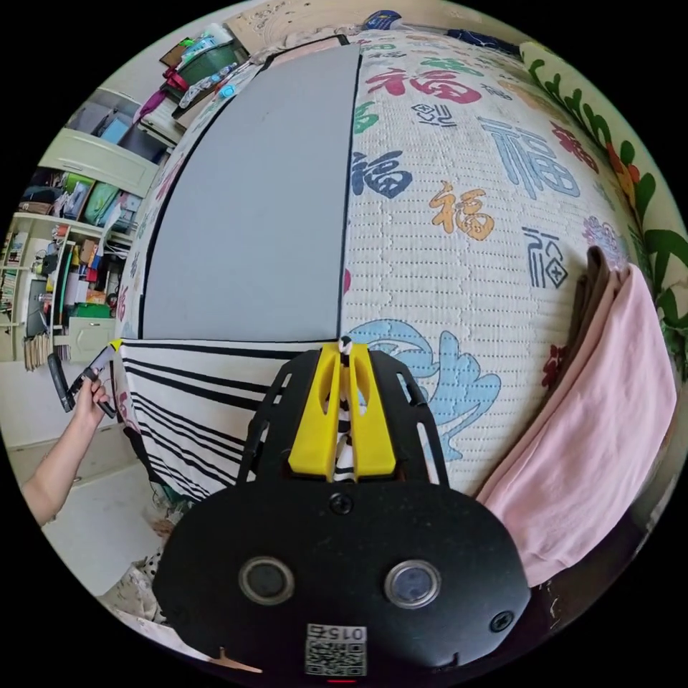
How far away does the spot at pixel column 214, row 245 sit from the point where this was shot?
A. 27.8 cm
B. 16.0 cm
A. 27.8 cm
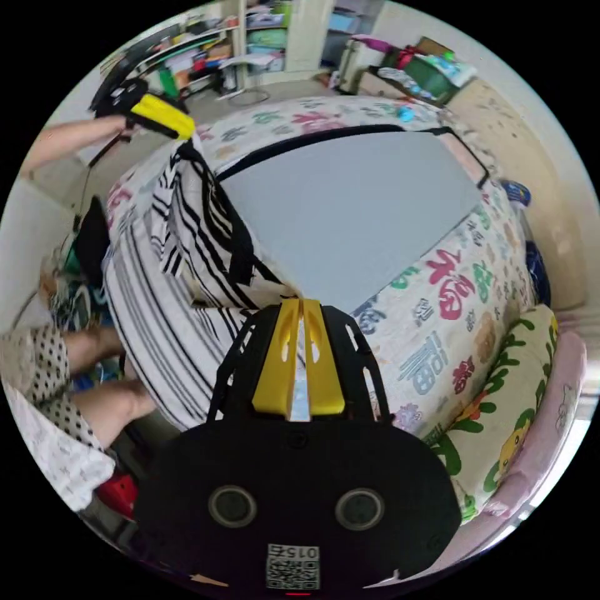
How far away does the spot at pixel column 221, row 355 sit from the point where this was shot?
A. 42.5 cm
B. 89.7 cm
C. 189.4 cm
A. 42.5 cm
